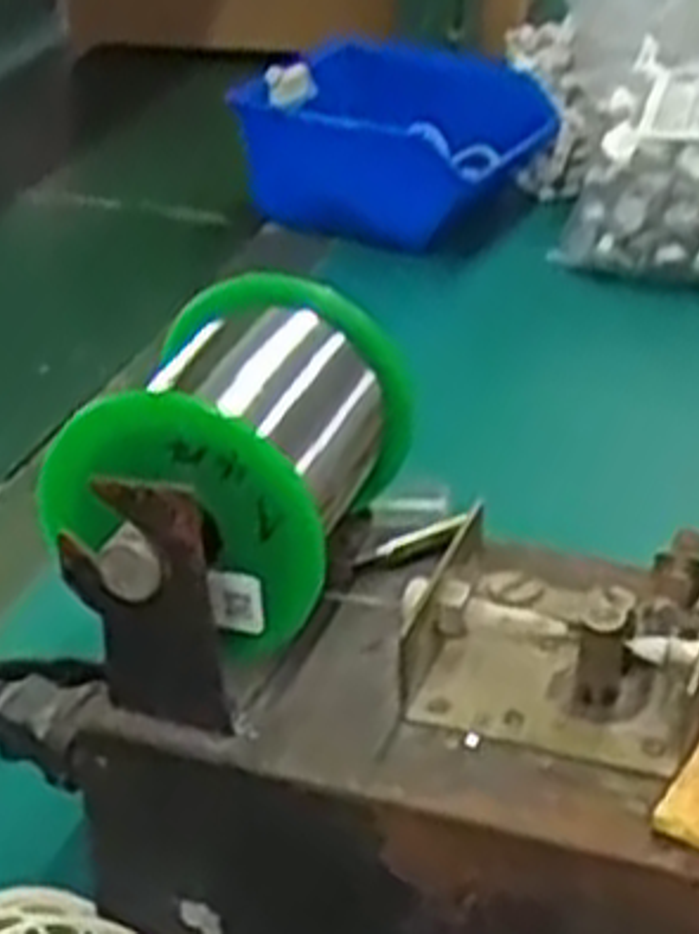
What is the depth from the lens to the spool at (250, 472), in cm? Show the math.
Opposite edges: (329, 286), (134, 603)
Actual size across the view ~ 8.9 cm
Apparent size = sqrt((329 - 134)**2 + (603 - 286)**2) = 372 px
Focal length ~ 1680 px
Distance = focal length * actual size / apparent size = 1680 * 8.9 / 372 = 40.2 cm
